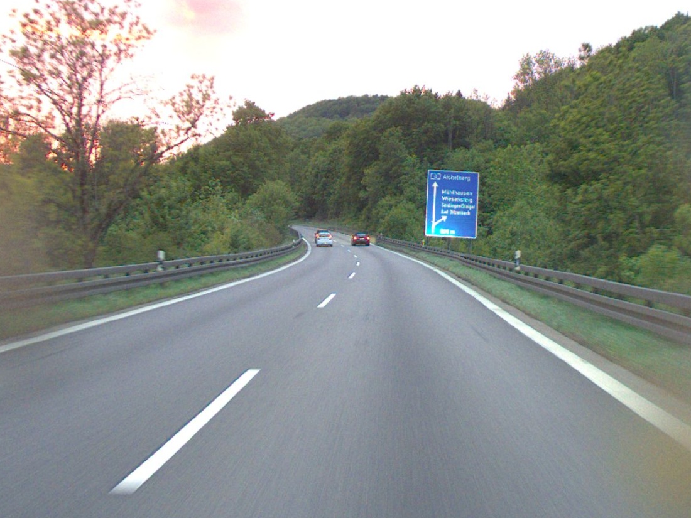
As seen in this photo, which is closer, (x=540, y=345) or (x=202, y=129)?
(x=540, y=345)

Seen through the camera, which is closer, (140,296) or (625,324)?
(625,324)

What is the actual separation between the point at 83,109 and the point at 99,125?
11.3 ft

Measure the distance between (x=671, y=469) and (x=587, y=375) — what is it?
4.76m

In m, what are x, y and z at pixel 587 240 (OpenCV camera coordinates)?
(10.61, -0.75, 43.95)

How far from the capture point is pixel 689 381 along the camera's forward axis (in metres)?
10.2

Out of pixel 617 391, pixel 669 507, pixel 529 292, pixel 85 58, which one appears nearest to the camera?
pixel 669 507

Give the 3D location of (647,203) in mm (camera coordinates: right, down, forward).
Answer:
(13343, -2353, 44017)

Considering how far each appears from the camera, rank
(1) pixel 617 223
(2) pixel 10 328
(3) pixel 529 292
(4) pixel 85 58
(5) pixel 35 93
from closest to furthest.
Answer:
(2) pixel 10 328, (3) pixel 529 292, (1) pixel 617 223, (4) pixel 85 58, (5) pixel 35 93

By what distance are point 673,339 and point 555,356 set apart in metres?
1.59

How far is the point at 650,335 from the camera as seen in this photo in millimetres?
13595

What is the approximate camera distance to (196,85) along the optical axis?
5170cm

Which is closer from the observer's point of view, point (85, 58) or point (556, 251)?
point (85, 58)

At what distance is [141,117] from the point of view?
53.3 metres

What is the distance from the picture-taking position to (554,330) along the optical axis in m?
18.0

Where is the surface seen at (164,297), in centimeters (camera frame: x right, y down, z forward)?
(-498, 102, 2842)

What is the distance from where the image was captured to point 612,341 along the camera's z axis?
13857mm

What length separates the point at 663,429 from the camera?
8.39 meters

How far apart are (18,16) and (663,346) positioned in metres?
40.9

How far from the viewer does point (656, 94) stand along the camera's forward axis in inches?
1577

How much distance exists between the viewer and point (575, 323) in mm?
17257

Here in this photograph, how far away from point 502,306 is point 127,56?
3114 cm

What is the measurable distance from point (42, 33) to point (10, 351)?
128 feet
